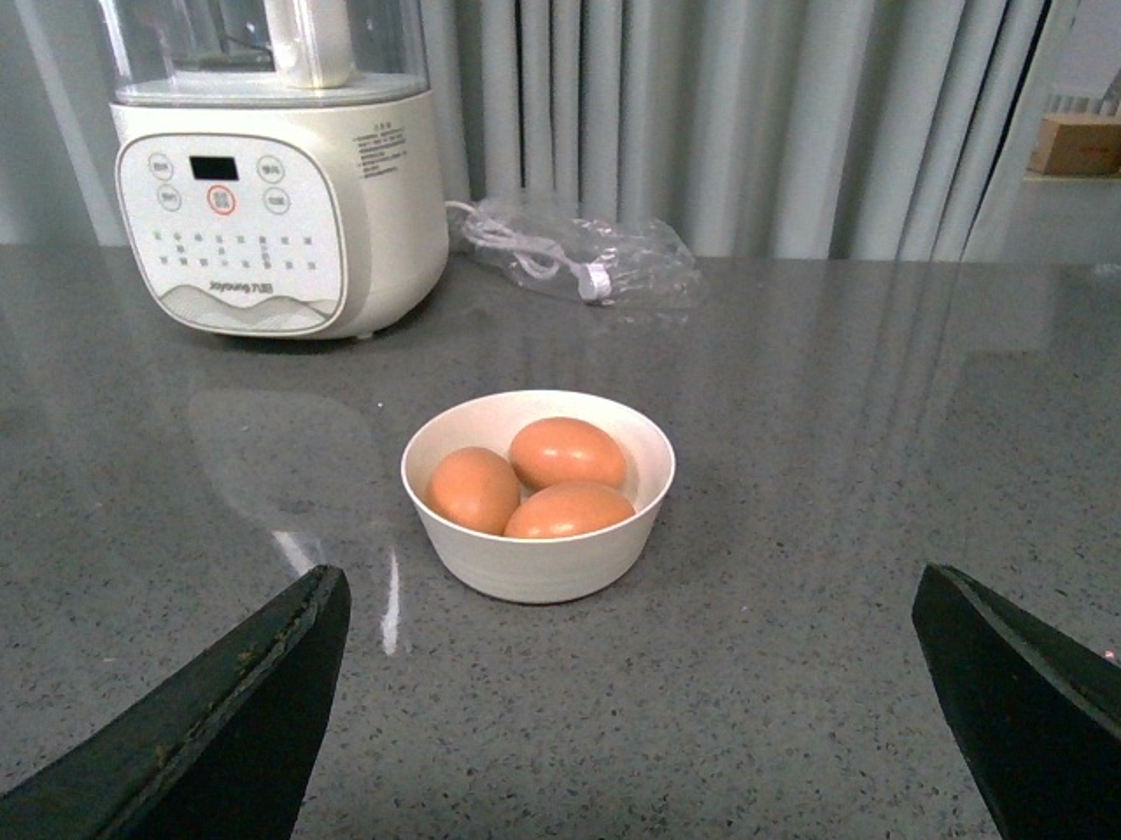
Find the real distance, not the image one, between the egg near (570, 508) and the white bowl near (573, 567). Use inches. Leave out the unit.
0.9
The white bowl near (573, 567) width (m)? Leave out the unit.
0.107
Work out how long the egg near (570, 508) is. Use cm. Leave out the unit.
4.9
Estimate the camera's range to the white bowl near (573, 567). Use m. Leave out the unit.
0.269
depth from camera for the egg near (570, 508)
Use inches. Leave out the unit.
10.8
